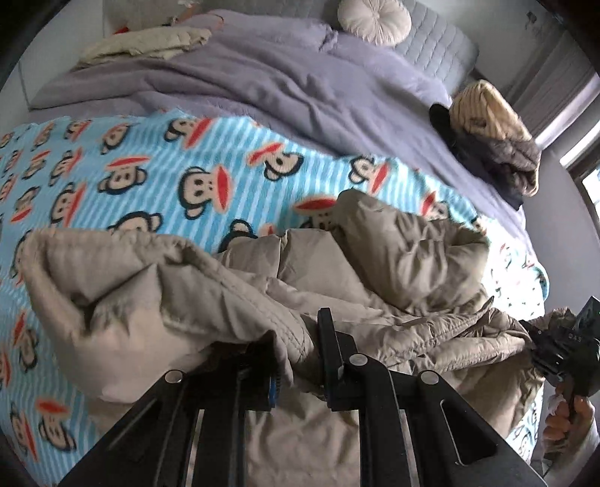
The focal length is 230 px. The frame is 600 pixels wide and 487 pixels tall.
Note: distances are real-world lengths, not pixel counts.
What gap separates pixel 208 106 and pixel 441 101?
1.059 metres

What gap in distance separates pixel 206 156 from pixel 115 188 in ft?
0.448

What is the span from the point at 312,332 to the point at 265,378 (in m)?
0.037

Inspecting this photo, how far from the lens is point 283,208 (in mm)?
286

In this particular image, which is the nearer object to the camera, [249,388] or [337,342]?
[249,388]

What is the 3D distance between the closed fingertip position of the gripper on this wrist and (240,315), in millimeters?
47

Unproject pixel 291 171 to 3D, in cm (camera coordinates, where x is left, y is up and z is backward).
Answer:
(1.5, 11.6, -30.4)

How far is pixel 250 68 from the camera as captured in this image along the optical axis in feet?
1.288

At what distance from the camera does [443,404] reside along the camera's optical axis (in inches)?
1.99

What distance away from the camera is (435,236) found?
28.2 cm

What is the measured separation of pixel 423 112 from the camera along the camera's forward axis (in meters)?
0.573

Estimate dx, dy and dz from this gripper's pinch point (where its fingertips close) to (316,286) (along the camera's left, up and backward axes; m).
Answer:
(-0.013, 0.007, -0.079)

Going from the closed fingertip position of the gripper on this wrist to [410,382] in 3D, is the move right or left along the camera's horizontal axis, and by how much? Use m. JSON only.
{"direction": "right", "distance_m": 0.038}

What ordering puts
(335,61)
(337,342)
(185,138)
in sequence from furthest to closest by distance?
(335,61)
(185,138)
(337,342)

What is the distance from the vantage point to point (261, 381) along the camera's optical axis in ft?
0.225

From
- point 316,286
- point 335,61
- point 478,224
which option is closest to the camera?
point 316,286

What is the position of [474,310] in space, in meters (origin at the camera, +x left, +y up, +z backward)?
(-0.233, -0.074, -0.244)

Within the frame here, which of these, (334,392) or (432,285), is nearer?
(334,392)

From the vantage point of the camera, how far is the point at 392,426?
1.78 inches

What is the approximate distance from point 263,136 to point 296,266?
8.70 inches

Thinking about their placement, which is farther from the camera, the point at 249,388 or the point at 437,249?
the point at 437,249

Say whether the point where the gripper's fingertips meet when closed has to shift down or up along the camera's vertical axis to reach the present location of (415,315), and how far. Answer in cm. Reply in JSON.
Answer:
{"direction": "down", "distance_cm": 3.3}

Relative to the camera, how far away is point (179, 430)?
4.3 cm

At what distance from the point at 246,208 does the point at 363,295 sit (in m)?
0.167

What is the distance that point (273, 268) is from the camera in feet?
0.673

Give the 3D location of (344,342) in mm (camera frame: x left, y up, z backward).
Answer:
(-18, -36, -91)

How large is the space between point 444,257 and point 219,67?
1.810ft
